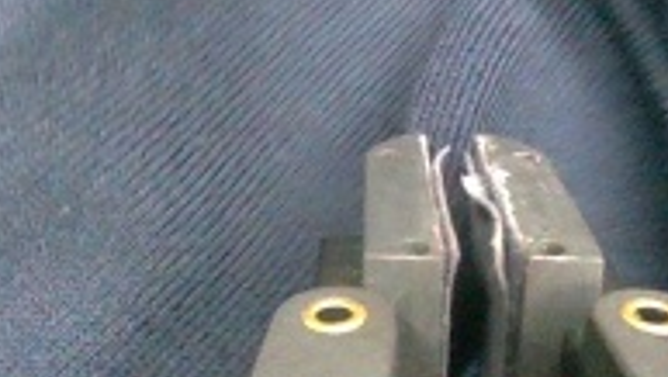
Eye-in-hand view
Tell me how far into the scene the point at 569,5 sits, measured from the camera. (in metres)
0.127 m
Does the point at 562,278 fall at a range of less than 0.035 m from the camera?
No
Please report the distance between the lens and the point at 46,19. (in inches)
5.1 in
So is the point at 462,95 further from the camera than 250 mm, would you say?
No
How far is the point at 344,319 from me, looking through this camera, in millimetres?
73 mm
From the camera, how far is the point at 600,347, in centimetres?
6.8 cm
